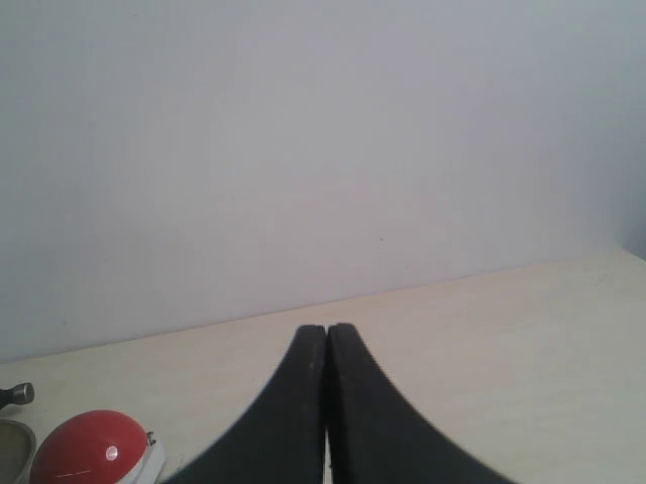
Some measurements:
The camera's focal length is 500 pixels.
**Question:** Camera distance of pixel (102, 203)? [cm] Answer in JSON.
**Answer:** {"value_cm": 58}

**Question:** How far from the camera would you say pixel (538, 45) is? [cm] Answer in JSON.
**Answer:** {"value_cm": 54}

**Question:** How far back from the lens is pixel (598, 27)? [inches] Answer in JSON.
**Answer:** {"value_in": 21}

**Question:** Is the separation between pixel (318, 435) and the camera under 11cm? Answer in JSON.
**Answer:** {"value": true}

